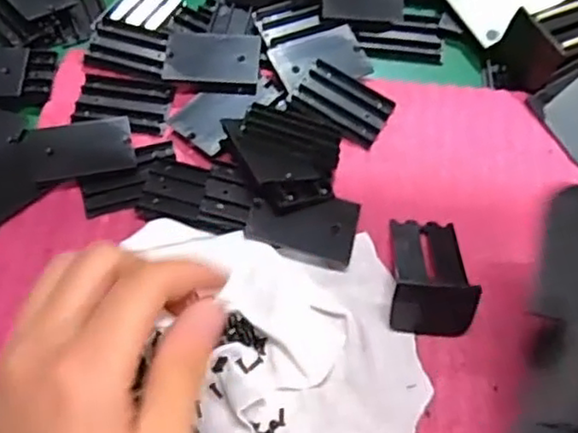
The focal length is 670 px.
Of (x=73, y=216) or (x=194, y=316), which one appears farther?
(x=73, y=216)

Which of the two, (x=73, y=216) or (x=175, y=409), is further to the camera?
(x=73, y=216)

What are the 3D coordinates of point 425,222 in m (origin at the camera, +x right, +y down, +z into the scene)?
(0.072, 0.003, 0.359)

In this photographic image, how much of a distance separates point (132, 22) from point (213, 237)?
162 mm

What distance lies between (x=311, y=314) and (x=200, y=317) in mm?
96

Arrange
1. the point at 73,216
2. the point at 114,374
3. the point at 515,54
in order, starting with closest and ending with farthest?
the point at 114,374, the point at 73,216, the point at 515,54

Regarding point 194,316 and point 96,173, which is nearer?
point 194,316

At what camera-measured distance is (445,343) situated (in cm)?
33.1

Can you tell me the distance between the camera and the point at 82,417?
200mm

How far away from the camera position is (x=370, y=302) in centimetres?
33.6

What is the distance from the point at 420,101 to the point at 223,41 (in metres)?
0.122

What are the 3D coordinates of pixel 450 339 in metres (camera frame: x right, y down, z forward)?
(0.079, 0.061, 0.332)

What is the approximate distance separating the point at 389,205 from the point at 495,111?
0.301 ft

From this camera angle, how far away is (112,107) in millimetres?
383

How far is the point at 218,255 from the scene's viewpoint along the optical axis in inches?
12.96

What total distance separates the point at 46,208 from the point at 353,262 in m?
0.166

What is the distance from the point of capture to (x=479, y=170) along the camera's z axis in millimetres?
377

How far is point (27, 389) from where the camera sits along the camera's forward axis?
203 mm

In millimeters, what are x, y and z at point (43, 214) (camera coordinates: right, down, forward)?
(-132, -1, 352)

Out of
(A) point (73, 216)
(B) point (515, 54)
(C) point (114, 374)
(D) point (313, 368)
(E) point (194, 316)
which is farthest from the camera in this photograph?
(B) point (515, 54)

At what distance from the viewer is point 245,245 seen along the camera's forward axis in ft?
1.093

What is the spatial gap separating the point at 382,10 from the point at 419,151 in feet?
0.335

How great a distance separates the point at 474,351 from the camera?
0.330 m
